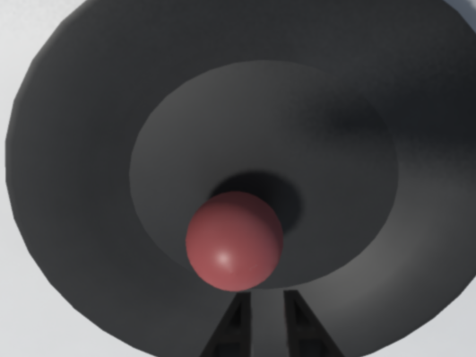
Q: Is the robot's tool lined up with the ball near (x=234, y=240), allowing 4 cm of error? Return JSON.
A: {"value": true}
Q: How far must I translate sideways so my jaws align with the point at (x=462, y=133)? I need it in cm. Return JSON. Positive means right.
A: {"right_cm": 8.5}
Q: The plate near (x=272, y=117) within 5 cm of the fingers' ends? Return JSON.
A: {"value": false}
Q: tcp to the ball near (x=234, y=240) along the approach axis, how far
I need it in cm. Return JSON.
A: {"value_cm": 5.5}
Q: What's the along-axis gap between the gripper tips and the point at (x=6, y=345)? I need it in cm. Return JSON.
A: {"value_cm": 10.0}
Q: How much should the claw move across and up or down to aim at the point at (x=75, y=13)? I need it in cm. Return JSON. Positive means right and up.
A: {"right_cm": -6.5, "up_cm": 6.6}
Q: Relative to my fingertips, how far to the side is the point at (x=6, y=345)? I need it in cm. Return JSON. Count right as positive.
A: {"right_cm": -14.7}
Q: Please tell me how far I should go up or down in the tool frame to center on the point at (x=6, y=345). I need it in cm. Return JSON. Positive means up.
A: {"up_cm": -12.6}
